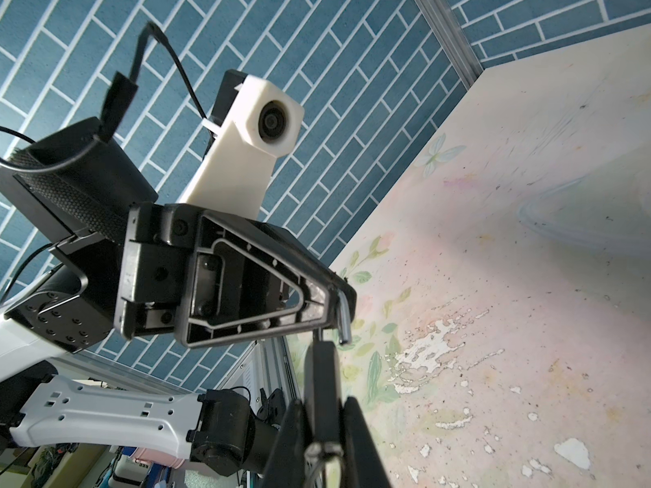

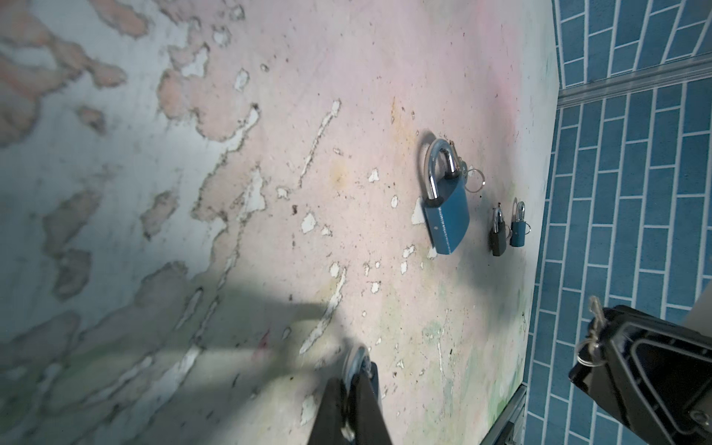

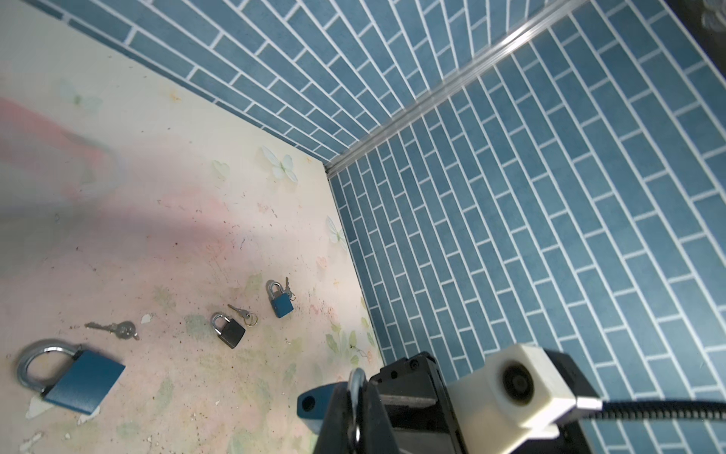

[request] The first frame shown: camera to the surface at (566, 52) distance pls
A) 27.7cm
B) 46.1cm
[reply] B) 46.1cm
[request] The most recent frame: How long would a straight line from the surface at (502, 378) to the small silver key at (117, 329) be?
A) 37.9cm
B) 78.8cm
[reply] A) 37.9cm
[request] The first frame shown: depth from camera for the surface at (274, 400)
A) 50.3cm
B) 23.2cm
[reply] A) 50.3cm
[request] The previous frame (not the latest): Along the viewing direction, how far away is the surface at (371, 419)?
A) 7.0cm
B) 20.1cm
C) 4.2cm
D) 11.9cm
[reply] A) 7.0cm
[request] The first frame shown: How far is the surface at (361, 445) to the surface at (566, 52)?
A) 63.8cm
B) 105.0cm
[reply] A) 63.8cm
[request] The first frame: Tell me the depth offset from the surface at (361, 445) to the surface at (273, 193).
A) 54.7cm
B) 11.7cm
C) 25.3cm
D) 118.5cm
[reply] A) 54.7cm
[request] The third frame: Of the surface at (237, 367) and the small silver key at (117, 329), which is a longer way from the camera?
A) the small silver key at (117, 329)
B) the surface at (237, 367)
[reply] B) the surface at (237, 367)
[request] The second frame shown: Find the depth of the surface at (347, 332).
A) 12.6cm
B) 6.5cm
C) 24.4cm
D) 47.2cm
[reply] A) 12.6cm
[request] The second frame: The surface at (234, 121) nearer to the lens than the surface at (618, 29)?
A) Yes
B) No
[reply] A) Yes
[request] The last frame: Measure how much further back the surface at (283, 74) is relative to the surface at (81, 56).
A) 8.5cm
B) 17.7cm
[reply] B) 17.7cm
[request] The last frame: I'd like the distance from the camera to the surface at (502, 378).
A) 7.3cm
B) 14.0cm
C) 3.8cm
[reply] B) 14.0cm
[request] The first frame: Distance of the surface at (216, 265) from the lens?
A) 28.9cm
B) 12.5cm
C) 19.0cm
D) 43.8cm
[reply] B) 12.5cm
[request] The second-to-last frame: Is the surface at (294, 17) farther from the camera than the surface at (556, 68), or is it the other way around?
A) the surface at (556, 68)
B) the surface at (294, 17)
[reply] A) the surface at (556, 68)
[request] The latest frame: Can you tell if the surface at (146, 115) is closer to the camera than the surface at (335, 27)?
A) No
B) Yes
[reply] B) Yes
